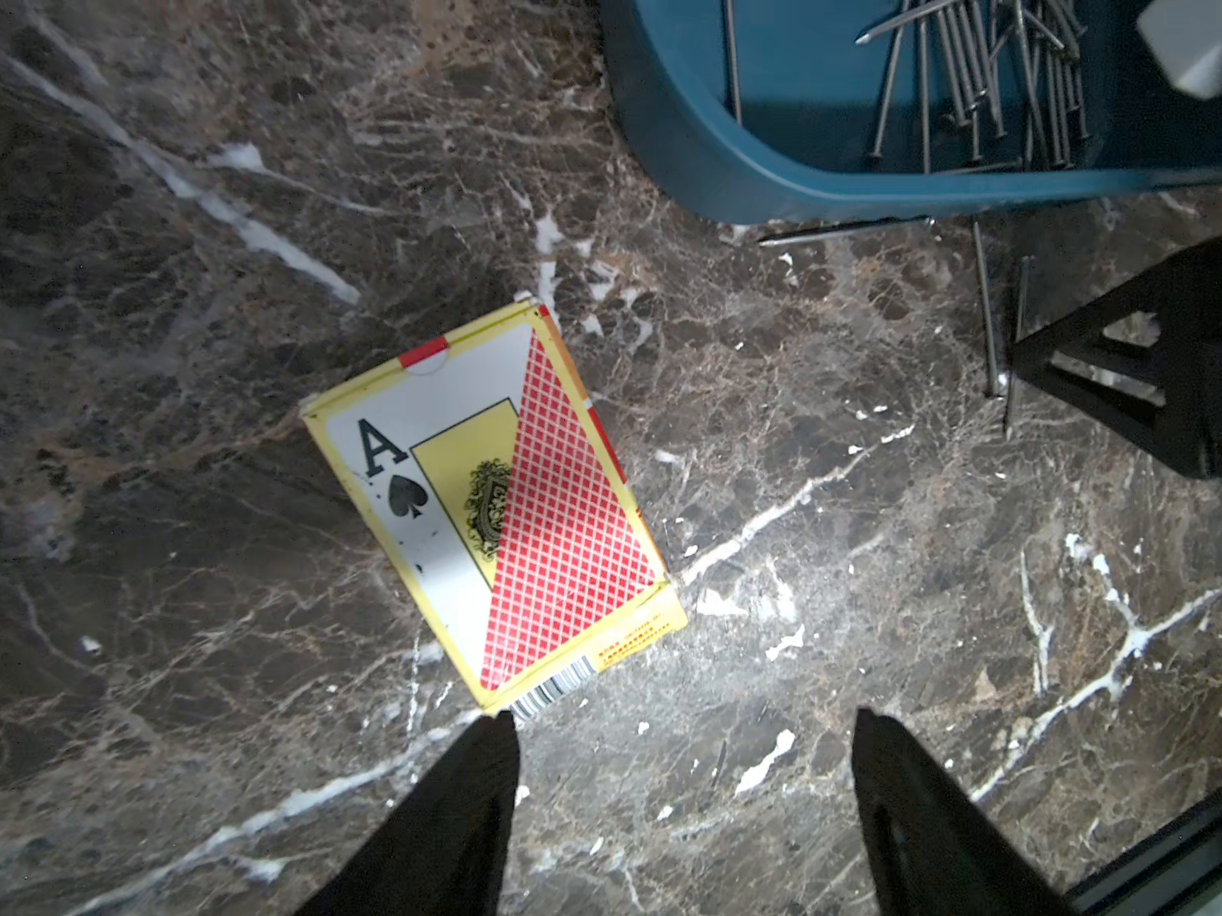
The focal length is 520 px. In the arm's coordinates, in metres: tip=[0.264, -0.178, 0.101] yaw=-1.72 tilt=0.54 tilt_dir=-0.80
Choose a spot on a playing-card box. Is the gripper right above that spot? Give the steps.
Playing-card box: pixel (463, 442)
Where the gripper would land: (613, 611)
Error right in the image ≈ -0.042 m
Error up in the image ≈ 0.048 m
Image right, in the arm's axes = (cos(yaw), sin(yaw)) = (cos(-1.72), sin(-1.72)) = (-0.149, -0.989)
Image up, in the arm's axes = (-sin(yaw), cos(yaw)) = (0.989, -0.149)
Move = error right · image right + error up · image up = -0.042 · (-0.149, -0.989) + 0.048 · (0.989, -0.149) = (0.054, 0.034) m
Goal = tip + move = (0.264, -0.178) + (0.054, 0.034) = (0.318, -0.144) m
Length of the move = √(0.054² + 0.034²) = 0.064 m
Lined up (within 0.02 m)? 0.064 ≥ 0.02, so no
